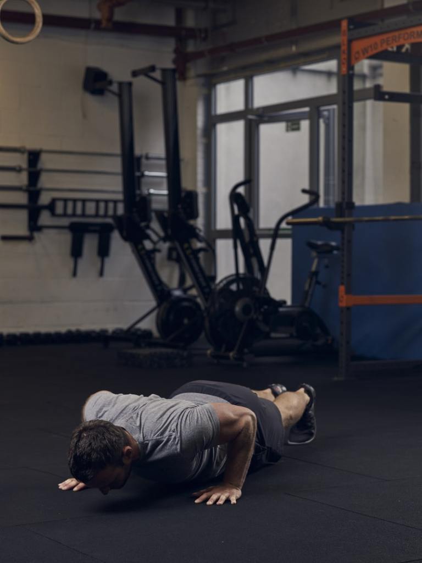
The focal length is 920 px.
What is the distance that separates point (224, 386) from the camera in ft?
10.9

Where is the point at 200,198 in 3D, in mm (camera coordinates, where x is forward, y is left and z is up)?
(10078, 112, 913)

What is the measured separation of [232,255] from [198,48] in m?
2.29

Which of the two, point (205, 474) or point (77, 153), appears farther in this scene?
point (77, 153)

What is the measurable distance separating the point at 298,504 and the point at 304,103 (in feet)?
21.2

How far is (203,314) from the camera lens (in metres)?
7.64

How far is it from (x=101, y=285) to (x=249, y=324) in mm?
2859

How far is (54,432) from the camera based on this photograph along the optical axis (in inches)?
167

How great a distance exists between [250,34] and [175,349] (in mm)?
3980

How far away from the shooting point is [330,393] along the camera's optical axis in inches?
215

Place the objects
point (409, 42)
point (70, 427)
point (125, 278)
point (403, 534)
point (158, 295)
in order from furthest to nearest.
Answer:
1. point (125, 278)
2. point (158, 295)
3. point (409, 42)
4. point (70, 427)
5. point (403, 534)

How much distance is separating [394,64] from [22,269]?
13.1ft

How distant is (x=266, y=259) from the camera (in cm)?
959

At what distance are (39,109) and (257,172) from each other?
233 centimetres

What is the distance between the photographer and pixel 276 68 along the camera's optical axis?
9219 mm

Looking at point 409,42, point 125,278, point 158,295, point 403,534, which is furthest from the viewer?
point 125,278

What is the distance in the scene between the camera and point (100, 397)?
10.1 ft

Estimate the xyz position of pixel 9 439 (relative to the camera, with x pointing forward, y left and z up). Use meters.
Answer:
(4.10, 0.90, -0.70)

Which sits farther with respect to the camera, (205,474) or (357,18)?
(357,18)

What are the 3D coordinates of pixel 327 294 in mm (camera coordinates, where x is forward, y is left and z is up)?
(7871, -996, -111)

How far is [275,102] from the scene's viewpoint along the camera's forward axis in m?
9.42

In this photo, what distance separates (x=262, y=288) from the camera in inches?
274

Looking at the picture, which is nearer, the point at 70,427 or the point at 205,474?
the point at 205,474
